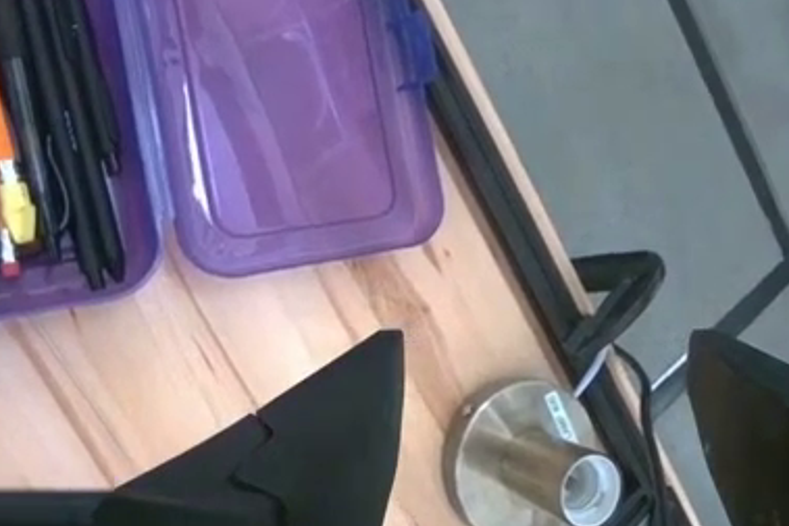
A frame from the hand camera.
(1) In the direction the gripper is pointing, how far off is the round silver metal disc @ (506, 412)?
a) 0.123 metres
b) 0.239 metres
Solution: b
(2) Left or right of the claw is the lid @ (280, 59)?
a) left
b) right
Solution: a
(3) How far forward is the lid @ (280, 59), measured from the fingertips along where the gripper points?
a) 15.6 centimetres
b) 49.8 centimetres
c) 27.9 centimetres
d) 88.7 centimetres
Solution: c
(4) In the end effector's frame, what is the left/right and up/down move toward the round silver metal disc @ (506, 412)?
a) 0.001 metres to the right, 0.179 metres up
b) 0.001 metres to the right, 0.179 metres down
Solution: b
